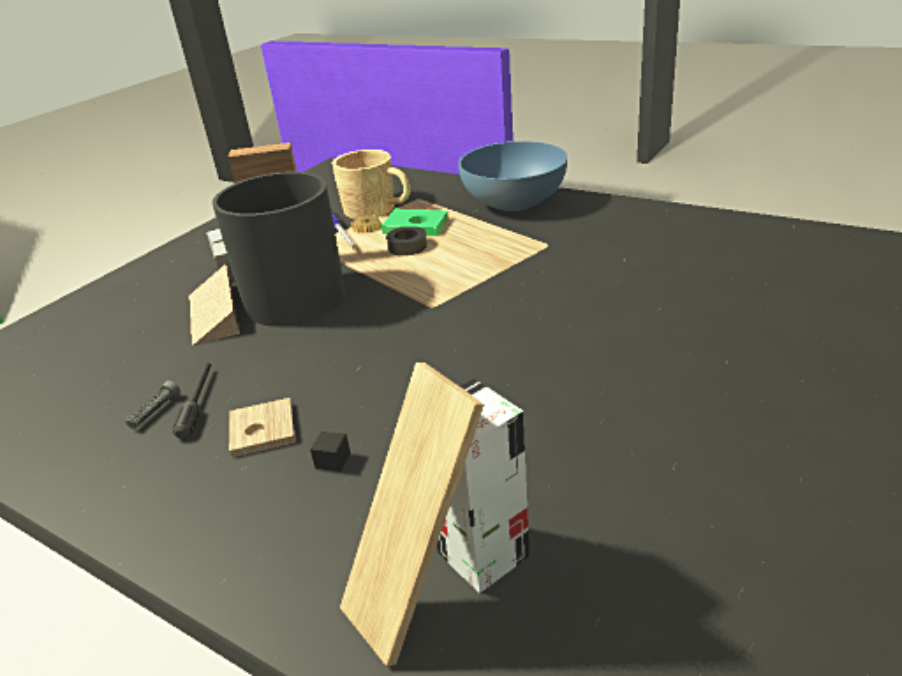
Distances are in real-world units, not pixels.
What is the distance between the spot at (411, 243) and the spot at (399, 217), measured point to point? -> ~10 centimeters.
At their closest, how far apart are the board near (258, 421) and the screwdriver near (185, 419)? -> ~3 centimeters.
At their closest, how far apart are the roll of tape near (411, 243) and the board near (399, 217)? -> ~1 centimeter.
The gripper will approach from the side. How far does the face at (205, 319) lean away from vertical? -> ~60°.
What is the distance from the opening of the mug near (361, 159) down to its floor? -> ~8 centimeters.
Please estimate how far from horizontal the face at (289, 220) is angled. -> ~90°.
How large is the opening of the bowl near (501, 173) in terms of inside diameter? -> ~15 centimeters.
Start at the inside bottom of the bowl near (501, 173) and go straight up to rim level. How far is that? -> ~6 centimeters.
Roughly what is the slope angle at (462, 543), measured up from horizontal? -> ~90°.
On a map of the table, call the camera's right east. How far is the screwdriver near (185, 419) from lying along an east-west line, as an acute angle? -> ~87°.
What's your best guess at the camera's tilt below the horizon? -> ~33°.
